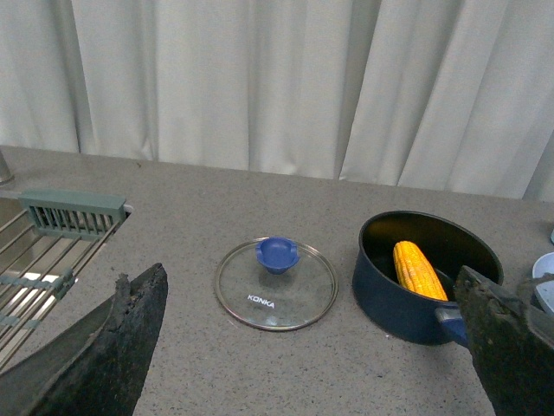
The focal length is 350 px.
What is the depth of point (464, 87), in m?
0.601
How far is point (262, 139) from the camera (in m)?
0.724
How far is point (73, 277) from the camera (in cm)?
51.0
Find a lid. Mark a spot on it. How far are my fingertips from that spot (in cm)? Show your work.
Where the fingertips would meet: at (311, 276), depth ≈ 10.2 cm
Lid: at (275, 283), depth ≈ 47.7 cm
Ahead = object depth - fingertip depth = 47.7 - 10.2 = 37.5 cm
Right of the fingertips ≈ -1.1 cm
Down from the fingertips ≈ 7.8 cm
Straight-line distance = √(ahead² + right² + down²) = √(37.5² + (-1.1)² + 7.8²) = 38.3 cm
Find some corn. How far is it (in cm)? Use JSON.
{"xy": [416, 273], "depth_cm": 42.7}
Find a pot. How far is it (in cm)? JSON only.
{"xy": [416, 318], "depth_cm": 38.1}
